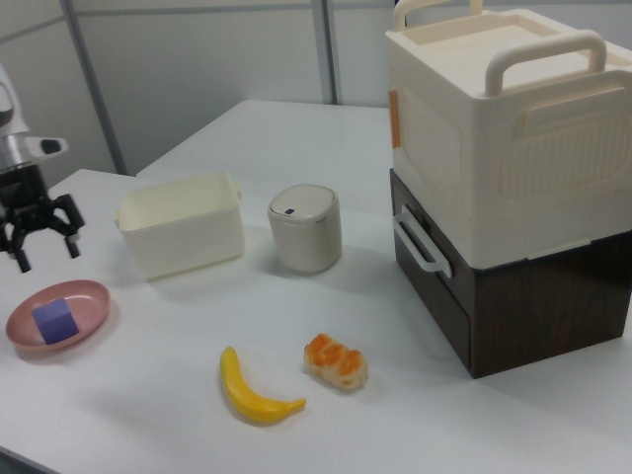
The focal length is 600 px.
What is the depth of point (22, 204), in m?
0.983
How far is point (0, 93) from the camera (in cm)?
89.3
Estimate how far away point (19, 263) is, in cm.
100.6
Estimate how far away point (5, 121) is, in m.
0.929
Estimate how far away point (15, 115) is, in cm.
95.7
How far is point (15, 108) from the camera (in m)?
0.959
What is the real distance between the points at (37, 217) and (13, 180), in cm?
6.9
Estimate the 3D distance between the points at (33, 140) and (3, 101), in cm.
8.7
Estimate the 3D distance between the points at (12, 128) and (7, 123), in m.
0.011
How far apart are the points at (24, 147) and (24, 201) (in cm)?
8.9
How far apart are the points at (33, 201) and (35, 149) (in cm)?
8.5
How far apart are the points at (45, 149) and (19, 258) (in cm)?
18.8
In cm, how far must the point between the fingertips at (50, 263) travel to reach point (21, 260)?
4.7
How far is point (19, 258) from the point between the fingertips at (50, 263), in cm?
5.0
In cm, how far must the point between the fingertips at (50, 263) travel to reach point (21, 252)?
5.3
